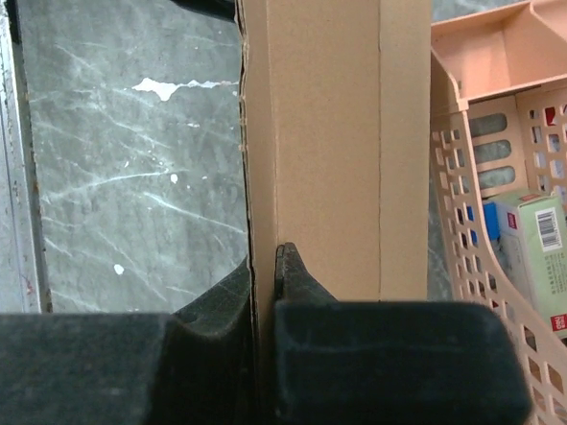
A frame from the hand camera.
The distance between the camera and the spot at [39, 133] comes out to 35.5 cm.
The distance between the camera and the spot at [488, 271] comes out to 26.1 cm.
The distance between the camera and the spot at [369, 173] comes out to 20.1 cm.
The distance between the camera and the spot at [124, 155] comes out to 35.3 cm.
